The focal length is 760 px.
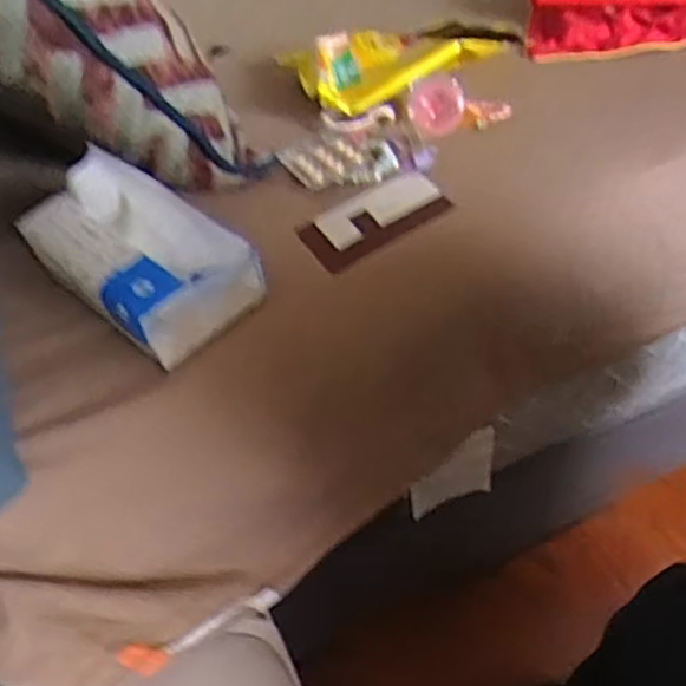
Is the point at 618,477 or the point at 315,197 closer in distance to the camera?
the point at 315,197

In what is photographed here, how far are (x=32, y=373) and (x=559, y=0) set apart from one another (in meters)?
0.57

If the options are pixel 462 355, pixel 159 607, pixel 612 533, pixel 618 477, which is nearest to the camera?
pixel 159 607

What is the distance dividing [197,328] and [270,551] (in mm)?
164

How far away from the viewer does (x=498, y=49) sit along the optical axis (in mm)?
649

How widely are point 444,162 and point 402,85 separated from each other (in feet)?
0.30

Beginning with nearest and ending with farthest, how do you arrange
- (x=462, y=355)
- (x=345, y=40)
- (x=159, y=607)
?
(x=159, y=607) < (x=462, y=355) < (x=345, y=40)

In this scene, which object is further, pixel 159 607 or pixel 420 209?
pixel 420 209

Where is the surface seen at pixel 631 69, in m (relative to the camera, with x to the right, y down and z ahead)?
(0.258, -0.243, 0.699)

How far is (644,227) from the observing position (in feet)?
1.98

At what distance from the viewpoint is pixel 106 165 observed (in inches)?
20.64

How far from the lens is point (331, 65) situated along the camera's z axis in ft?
2.14

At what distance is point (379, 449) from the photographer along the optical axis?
0.55 meters

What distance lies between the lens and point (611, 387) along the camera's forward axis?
0.67 metres

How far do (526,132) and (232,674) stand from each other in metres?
0.46

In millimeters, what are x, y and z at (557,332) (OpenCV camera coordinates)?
(170, -8, 602)

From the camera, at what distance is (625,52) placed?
2.324 ft

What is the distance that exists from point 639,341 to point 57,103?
48.7cm

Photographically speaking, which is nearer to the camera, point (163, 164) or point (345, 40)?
point (163, 164)

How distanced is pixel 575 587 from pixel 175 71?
71.9 cm

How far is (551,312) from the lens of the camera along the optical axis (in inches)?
23.42

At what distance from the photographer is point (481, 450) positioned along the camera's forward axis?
0.64 metres

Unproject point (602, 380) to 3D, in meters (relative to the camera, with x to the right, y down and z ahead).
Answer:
(0.228, 0.033, 0.659)
